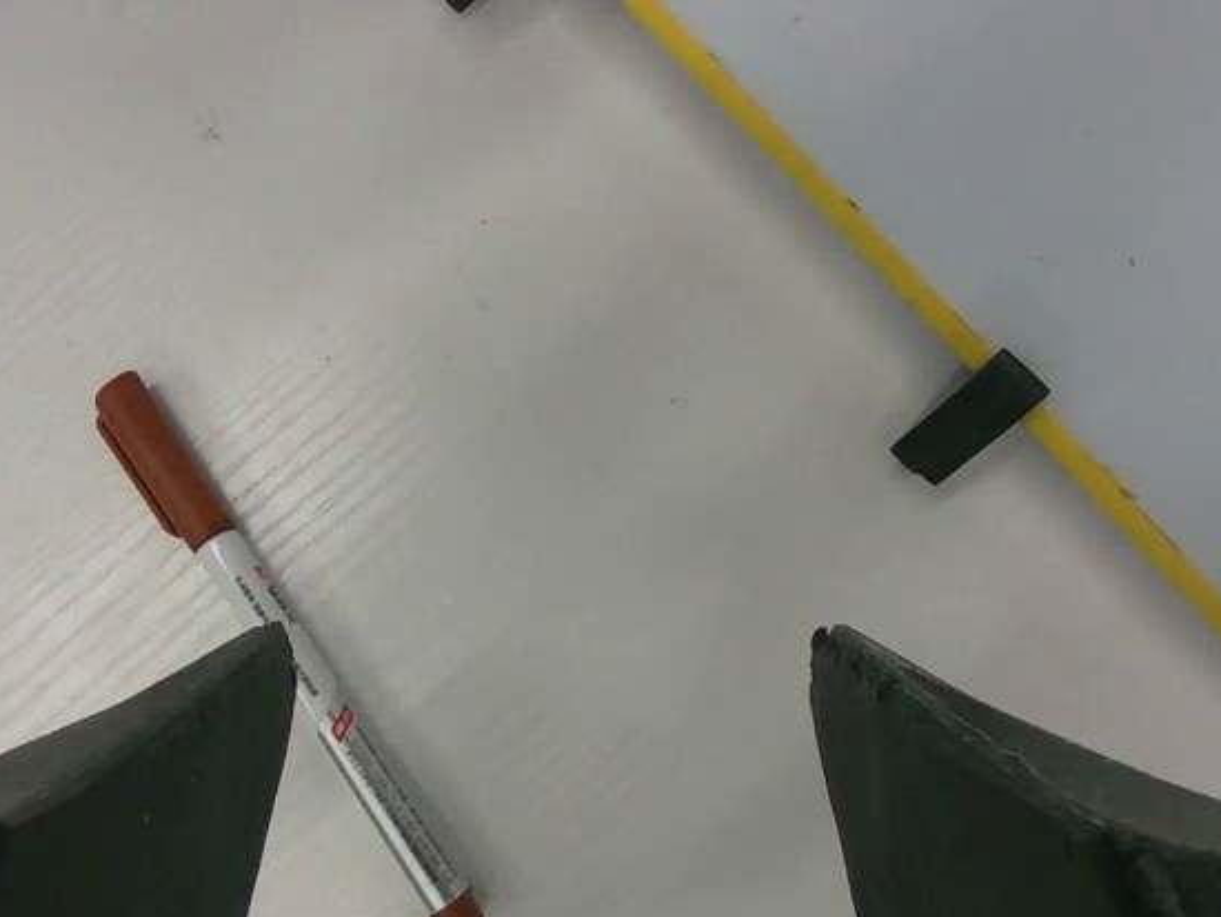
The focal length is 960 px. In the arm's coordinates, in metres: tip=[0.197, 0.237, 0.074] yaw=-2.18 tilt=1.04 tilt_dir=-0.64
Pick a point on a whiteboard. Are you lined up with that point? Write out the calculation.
Whiteboard: pixel (1182, 187)
Going straight down, the gripper lands at: (533, 654)
Error right in the image ~ 0.110 m
Error up in the image ~ 0.079 m
Image right, in the arm's axes = (cos(yaw), sin(yaw)) = (cos(-2.18), sin(-2.18)) = (-0.572, -0.820)
Image up, in the arm's axes = (-sin(yaw), cos(yaw)) = (0.820, -0.572)
Move = error right * image right + error up * image up = 0.110 * (-0.572, -0.820) + 0.079 * (0.820, -0.572) = (0.002, -0.135) m
Target = tip + move = (0.197, 0.237) + (0.002, -0.135) = (0.199, 0.102) m
Length of the move = sqrt(0.002**2 + (-0.135)**2) = 0.135 m
Lined up (within 0.02 m)? 0.135 >= 0.02, so no
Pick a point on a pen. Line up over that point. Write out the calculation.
Pen: pixel (143, 438)
Going straight down, the gripper lands at: (533, 654)
Error right in the image ~ -0.085 m
Error up in the image ~ 0.045 m
Image right, in the arm's axes = (cos(yaw), sin(yaw)) = (cos(-2.18), sin(-2.18)) = (-0.572, -0.820)
Image up, in the arm's axes = (-sin(yaw), cos(yaw)) = (0.820, -0.572)
Move = error right * image right + error up * image up = -0.085 * (-0.572, -0.820) + 0.045 * (0.820, -0.572) = (0.086, 0.044) m
Target = tip + move = (0.197, 0.237) + (0.086, 0.044) = (0.283, 0.281) m
Length of the move = sqrt(0.086**2 + 0.044**2) = 0.097 m
Lined up already (within 0.02 m)? 0.097 >= 0.02, so no
